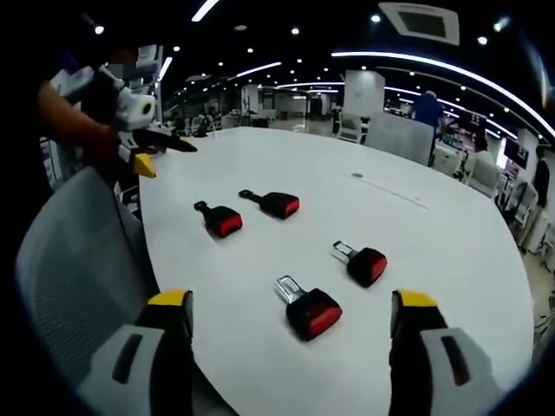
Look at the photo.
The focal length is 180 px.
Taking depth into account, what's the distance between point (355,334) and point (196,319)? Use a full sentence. Measured point to point, point (355,334) and point (196,319) are 18.5 cm apart.
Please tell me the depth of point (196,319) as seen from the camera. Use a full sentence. Point (196,319) sits 17.3 cm from the camera.
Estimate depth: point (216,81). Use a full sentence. The z-distance from the camera to point (216,81) is 505.6 cm.
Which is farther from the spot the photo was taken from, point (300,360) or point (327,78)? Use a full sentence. Depth comparison of point (300,360) and point (327,78): the farther is point (327,78).
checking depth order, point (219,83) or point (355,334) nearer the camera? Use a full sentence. Between point (219,83) and point (355,334), the lens is nearest to point (355,334).
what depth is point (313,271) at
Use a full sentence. The distance from the camera to point (313,271) is 24.6 cm.
